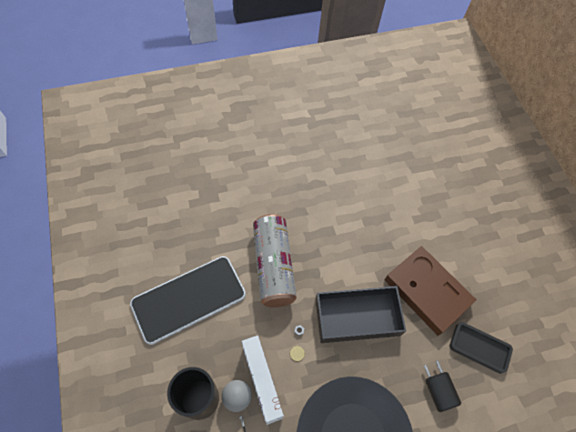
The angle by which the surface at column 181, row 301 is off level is 0 deg.
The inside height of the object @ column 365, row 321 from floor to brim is 29 mm.
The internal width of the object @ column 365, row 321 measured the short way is 63 mm.
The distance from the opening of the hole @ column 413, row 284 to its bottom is 9 mm.
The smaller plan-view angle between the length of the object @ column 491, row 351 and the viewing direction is 68 deg.
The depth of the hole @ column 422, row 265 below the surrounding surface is 4 mm.
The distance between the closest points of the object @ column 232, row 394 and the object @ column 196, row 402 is 4 mm.
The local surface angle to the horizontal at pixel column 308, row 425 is 27 deg.
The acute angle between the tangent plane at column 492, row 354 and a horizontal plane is 0 deg.
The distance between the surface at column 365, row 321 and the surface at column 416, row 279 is 101 mm.
